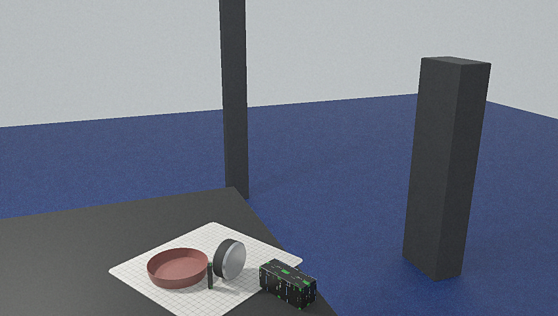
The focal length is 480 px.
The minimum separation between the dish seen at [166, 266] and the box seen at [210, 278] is 20 mm.
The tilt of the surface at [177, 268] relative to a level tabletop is 0°.
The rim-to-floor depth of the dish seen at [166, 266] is 22 mm.
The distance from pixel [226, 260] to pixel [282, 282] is 129 mm.
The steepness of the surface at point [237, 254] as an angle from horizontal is 90°.
